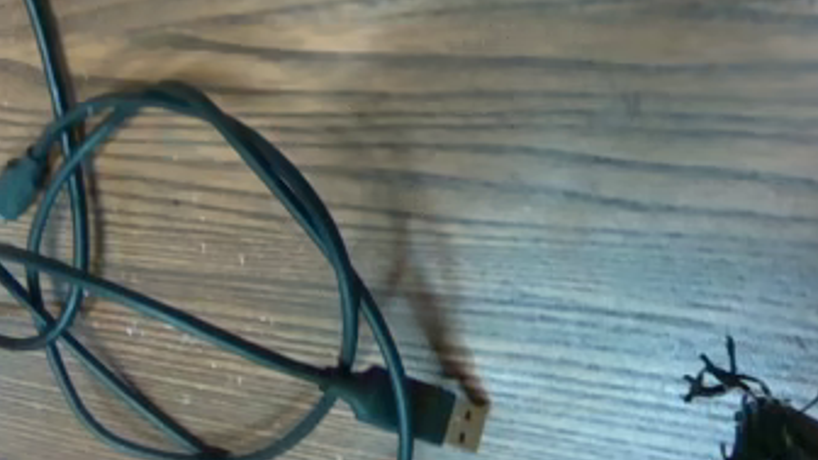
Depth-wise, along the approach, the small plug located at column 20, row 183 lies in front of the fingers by 146 millimeters.
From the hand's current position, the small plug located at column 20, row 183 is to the left.
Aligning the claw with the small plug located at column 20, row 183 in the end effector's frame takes 104 millimeters left and 41 millimeters down.
